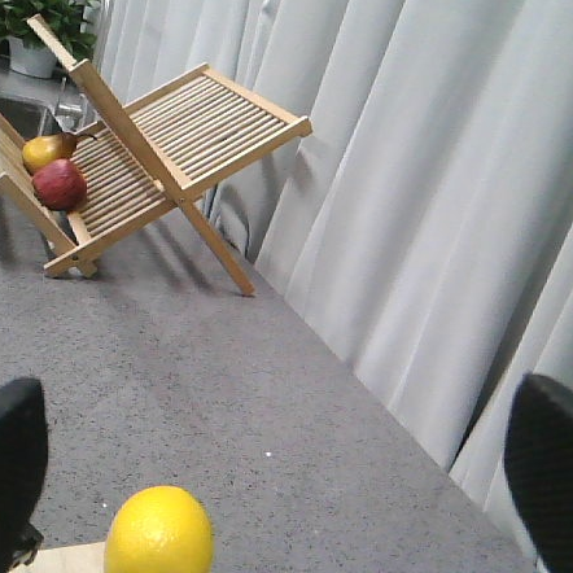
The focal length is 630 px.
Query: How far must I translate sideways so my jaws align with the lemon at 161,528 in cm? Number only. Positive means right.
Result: -7.1
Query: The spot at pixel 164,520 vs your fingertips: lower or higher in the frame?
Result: lower
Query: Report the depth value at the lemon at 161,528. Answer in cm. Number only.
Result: 36.6
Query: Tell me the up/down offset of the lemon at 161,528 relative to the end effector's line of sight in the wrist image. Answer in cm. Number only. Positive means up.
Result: -20.7
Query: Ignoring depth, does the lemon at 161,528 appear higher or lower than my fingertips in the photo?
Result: lower
